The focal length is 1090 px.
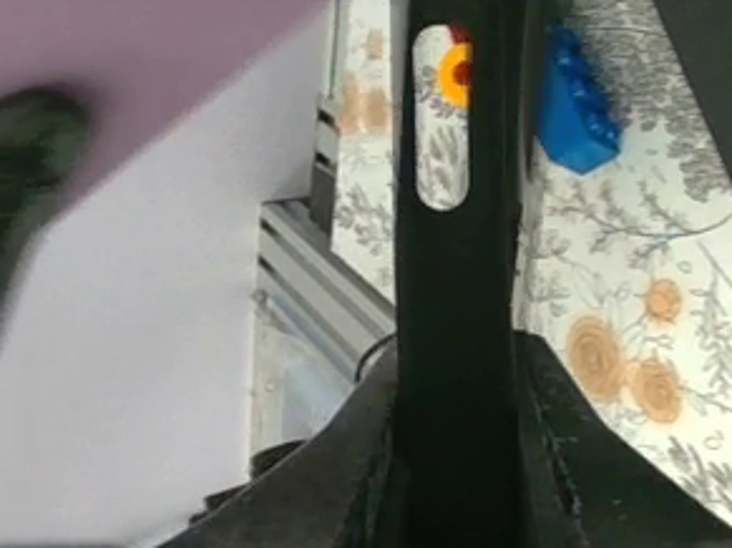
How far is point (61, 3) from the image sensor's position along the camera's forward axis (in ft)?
0.54

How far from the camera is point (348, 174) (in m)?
0.68

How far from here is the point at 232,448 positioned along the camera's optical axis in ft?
2.90

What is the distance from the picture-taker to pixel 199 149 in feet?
2.51

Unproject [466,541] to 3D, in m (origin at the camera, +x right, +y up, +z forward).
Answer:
(0.010, -0.027, 0.111)

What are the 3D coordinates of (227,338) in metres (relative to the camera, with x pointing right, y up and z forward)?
(-0.102, -0.047, 0.840)

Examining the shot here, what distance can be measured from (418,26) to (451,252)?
0.95 inches

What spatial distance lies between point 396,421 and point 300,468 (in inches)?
0.58

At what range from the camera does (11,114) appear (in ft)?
0.57

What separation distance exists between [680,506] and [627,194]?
0.38 meters

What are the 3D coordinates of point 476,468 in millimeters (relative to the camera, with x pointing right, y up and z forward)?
(11, -20, 111)

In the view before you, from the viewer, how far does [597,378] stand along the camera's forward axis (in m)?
0.48

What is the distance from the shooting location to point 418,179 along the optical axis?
0.367ft

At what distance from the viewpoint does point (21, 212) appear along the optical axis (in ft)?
0.61

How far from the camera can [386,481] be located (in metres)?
0.10
